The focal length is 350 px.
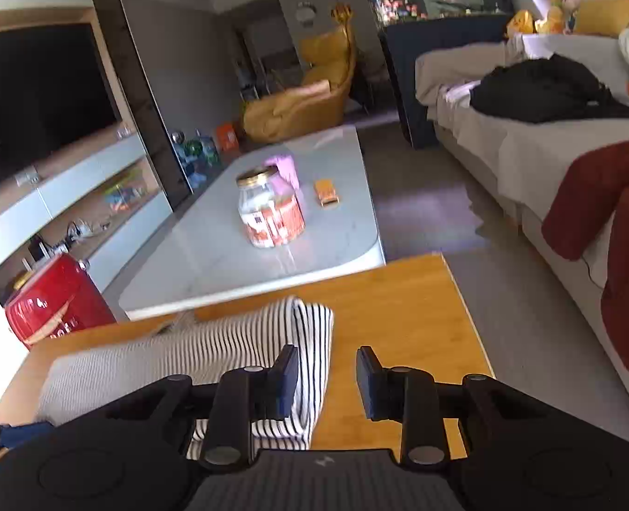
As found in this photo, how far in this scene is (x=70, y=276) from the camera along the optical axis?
65.1 centimetres

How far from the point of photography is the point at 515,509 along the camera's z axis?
33 mm

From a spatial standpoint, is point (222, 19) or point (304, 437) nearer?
point (304, 437)

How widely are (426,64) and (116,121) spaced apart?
223.3cm

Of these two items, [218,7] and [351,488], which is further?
[218,7]

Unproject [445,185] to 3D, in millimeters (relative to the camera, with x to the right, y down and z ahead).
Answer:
(654, -360, 1637)

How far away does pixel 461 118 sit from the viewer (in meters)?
1.30

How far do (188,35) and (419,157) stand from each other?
140.80 inches

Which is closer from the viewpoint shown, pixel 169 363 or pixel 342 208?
pixel 169 363

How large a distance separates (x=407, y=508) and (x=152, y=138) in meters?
3.06

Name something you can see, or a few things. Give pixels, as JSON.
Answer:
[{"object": "TV", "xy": [28, 111]}]

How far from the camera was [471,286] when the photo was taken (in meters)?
1.00

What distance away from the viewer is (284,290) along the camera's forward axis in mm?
325

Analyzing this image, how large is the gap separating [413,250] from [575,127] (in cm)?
75.2

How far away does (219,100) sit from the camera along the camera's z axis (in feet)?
14.42

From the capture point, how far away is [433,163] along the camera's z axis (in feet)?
6.28

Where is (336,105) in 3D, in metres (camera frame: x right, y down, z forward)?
(0.135, -0.979, 2.114)

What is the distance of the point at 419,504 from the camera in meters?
0.04
